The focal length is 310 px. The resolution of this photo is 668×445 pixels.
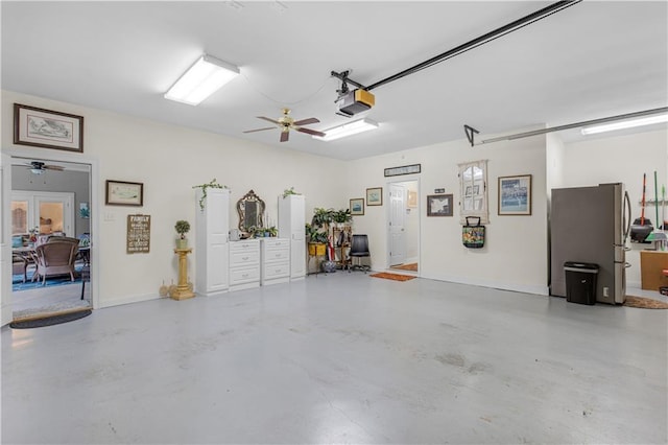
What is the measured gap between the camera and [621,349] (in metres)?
3.03

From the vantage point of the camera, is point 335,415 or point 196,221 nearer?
point 335,415

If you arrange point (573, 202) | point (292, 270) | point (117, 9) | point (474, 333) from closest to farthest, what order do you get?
1. point (117, 9)
2. point (474, 333)
3. point (573, 202)
4. point (292, 270)

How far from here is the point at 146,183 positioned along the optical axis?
5.08 m

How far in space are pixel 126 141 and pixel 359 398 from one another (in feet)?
16.3

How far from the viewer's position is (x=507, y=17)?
253 cm

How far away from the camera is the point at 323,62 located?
3.19 metres

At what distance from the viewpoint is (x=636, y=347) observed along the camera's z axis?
3.08 metres

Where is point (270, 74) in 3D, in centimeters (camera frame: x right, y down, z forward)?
(-70, -163, 346)

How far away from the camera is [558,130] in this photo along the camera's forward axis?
4.96 m

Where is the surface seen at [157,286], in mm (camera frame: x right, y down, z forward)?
(-2897, 1051, 5137)

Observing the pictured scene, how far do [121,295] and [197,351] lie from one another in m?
2.61

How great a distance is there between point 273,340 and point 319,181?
16.6ft

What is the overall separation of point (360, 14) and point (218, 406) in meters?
3.07

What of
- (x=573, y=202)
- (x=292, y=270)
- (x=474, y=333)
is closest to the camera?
(x=474, y=333)

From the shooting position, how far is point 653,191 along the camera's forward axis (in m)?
5.79

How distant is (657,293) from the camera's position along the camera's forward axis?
536 cm

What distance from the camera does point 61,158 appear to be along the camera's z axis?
4.30 m

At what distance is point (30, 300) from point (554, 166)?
9.17 meters

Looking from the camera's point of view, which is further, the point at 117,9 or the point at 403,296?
the point at 403,296

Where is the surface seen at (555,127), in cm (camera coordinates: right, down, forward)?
(347, -148, 491)

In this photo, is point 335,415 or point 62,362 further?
point 62,362

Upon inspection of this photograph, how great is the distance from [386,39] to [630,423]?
10.9 feet
